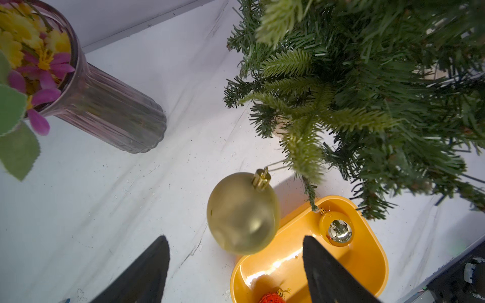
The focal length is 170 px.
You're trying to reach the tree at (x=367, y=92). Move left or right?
right
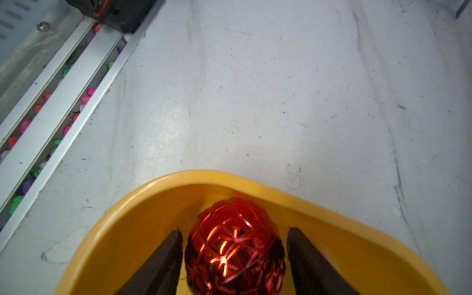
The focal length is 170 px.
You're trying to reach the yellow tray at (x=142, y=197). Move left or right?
left
